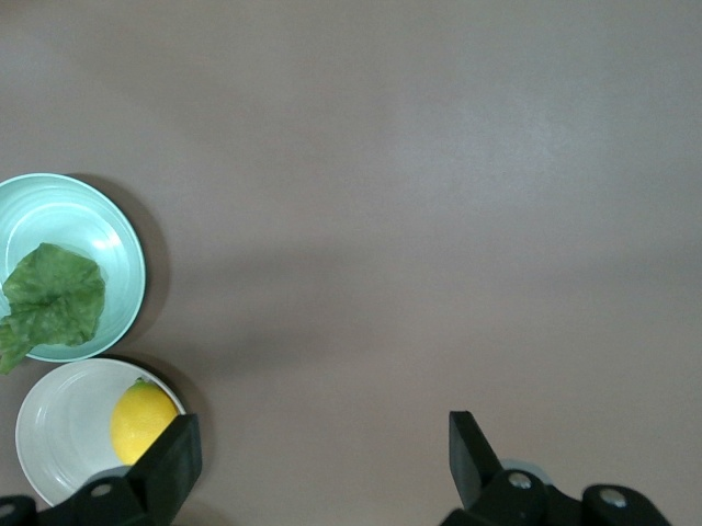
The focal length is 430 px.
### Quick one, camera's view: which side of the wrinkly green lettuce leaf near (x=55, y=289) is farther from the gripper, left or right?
left

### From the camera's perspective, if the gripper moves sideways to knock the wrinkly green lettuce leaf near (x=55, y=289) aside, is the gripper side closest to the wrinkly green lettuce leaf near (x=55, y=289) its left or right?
left

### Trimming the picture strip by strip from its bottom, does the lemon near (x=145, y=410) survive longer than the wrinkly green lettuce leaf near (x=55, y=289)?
no

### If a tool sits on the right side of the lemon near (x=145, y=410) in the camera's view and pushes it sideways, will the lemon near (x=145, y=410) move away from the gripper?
yes

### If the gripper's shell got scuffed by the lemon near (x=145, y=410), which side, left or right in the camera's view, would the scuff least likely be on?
right

